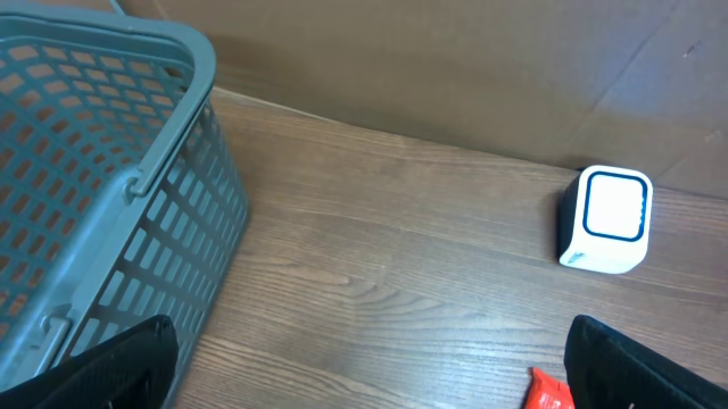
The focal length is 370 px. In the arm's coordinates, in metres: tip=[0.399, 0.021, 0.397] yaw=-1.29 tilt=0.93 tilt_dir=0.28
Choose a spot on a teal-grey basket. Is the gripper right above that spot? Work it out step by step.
Teal-grey basket: pixel (125, 199)
Where the gripper would land: (365, 383)
Offset right in the image ~ -0.181 m
Offset up in the image ~ 0.117 m
Image right, in the arm's axes = (cos(yaw), sin(yaw)) = (cos(-1.29), sin(-1.29)) = (0.277, -0.961)
Image up, in the arm's axes = (-sin(yaw), cos(yaw)) = (0.961, 0.277)
Move = offset right * image right + offset up * image up = -0.181 * (0.277, -0.961) + 0.117 * (0.961, 0.277) = (0.062, 0.206) m
New position = tip + move = (0.399, 0.021) + (0.062, 0.206) = (0.461, 0.227) m
Distance to move = sqrt(0.062**2 + 0.206**2) = 0.215 m
Lined up (within 0.02 m)? 0.215 >= 0.02, so no
